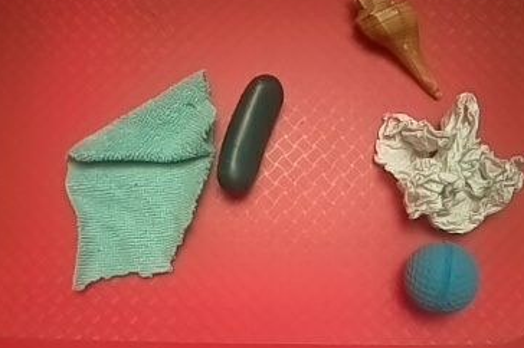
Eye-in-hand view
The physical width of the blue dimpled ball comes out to 3.8 centimeters.
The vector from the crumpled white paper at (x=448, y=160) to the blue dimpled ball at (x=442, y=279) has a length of 6.6 centimeters.
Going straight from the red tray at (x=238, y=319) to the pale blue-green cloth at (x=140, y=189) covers 9.2 centimeters.
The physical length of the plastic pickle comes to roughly 6.9 centimeters.
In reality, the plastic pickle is 2.3 centimeters wide.
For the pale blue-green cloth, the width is 8.3 centimeters.
